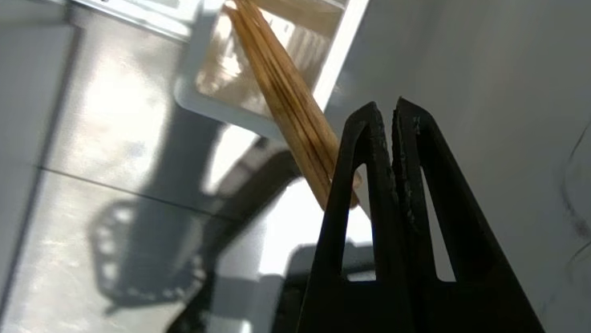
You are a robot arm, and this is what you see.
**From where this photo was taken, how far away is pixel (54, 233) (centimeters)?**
89.7 centimeters

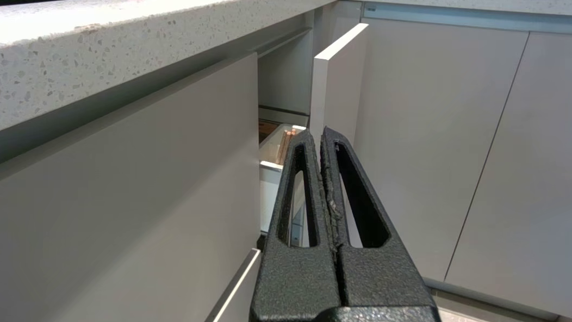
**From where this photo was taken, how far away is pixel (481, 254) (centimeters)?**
92.5 centimeters

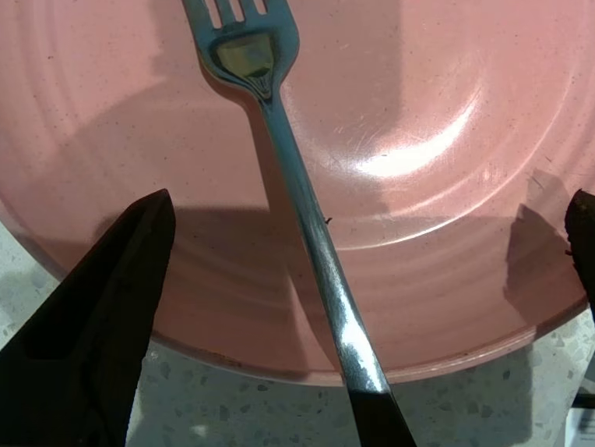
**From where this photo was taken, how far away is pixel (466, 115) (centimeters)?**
13.6 centimeters

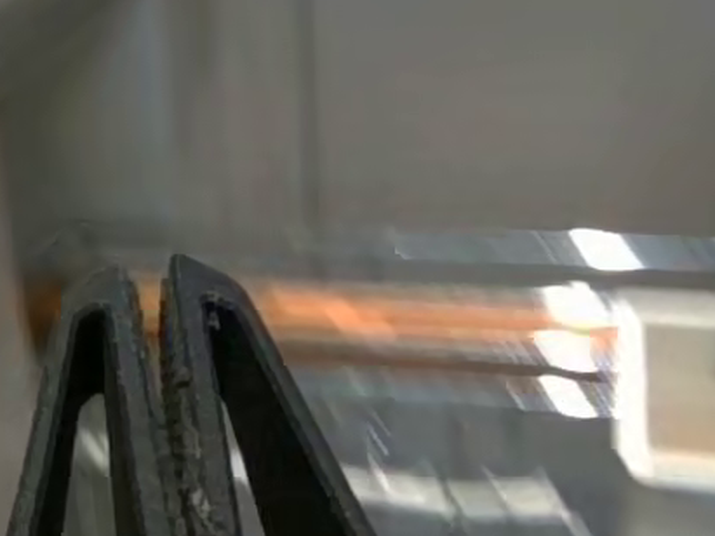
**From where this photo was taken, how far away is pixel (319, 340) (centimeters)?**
68.6 centimeters

